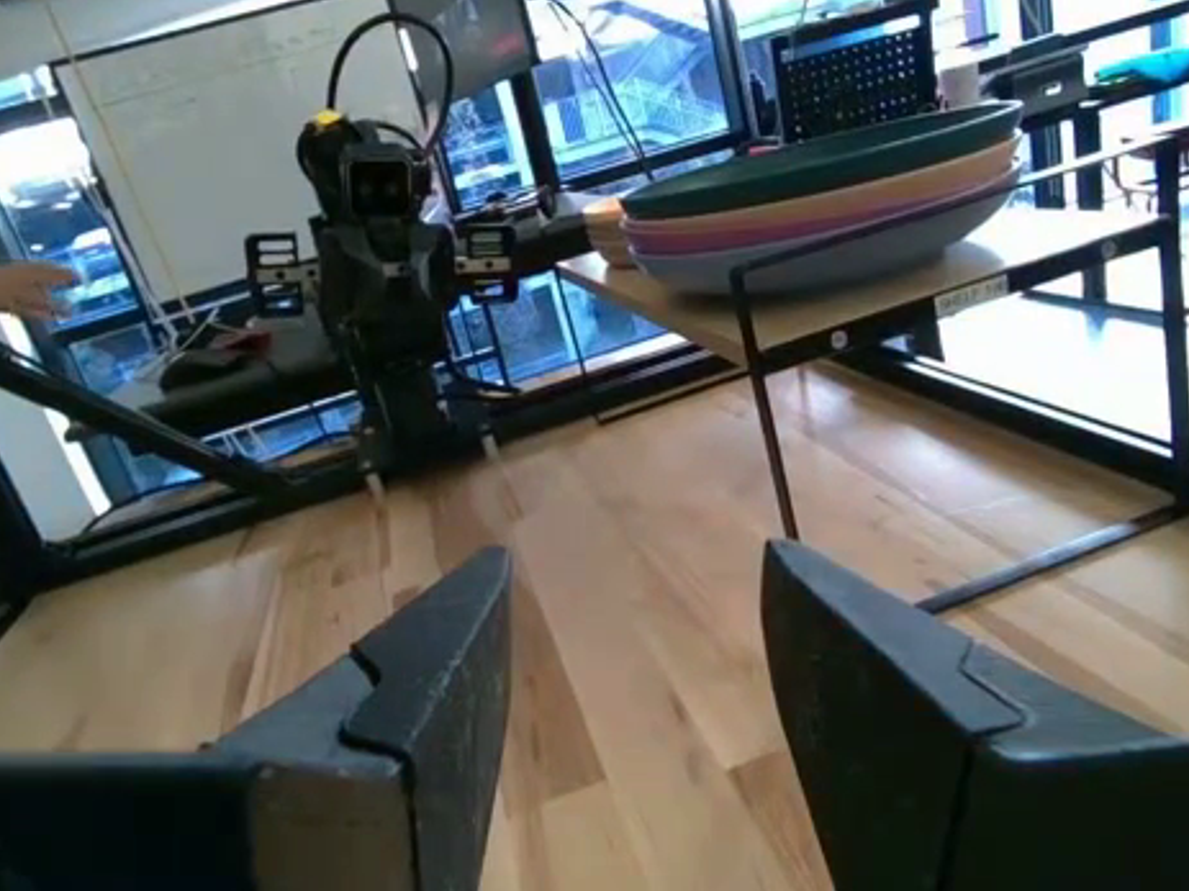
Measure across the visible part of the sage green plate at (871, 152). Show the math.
Actual span ≈ 17.0 cm
Opposite edges: (625, 210), (1020, 119)
Span in pixels = sqrt((1020 - 625)^2 + (210 - 119)^2) = 405 px
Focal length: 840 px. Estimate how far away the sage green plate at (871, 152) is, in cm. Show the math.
Distance from the camera = focal length * actual span / span in pixels = 840 * 17.0 / 405 = 35.3 cm
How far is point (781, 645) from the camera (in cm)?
9.4
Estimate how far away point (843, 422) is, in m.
0.612
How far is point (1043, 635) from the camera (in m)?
0.354
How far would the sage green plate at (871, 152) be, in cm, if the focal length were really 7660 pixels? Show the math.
Distance from the camera = focal length * actual span / span in pixels = 7660 * 17.0 / 405 = 321.5 cm
